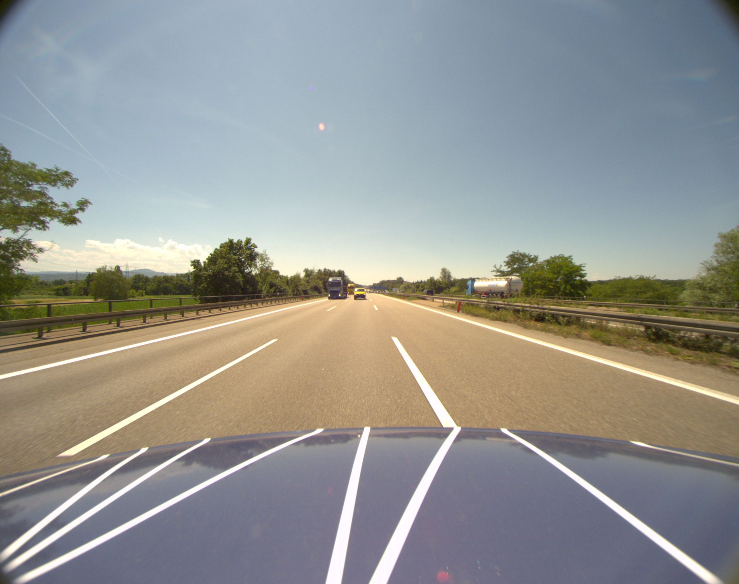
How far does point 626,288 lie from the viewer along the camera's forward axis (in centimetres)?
5980

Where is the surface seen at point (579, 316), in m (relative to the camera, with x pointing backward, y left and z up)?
(-9.36, -7.32, -0.85)

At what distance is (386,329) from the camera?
35.4 feet

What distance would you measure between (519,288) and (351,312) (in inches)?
1010

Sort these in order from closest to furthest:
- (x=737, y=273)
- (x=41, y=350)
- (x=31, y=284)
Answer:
(x=41, y=350) < (x=31, y=284) < (x=737, y=273)

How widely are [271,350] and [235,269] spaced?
3178cm

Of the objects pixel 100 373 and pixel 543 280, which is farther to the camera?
pixel 543 280

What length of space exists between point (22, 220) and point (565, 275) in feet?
195

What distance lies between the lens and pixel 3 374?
5597 millimetres

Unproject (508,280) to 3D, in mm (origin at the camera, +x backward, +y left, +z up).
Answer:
(-36688, -19012, 1522)

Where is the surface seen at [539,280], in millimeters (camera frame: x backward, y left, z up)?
(-45099, -28537, 1916)

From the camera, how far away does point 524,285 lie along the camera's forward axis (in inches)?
1350

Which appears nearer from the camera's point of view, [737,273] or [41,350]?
[41,350]

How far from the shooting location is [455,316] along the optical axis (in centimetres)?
1493

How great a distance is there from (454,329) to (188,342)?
9.75 m

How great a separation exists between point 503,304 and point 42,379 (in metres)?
16.6

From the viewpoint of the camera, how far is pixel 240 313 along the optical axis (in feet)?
64.6

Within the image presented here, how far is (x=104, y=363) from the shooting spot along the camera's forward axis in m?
6.35

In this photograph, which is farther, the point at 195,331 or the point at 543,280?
the point at 543,280

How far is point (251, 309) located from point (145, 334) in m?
11.6

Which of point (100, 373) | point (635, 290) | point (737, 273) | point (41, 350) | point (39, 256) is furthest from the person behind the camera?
point (635, 290)

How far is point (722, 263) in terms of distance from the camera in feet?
94.2

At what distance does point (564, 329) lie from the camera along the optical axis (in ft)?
32.3
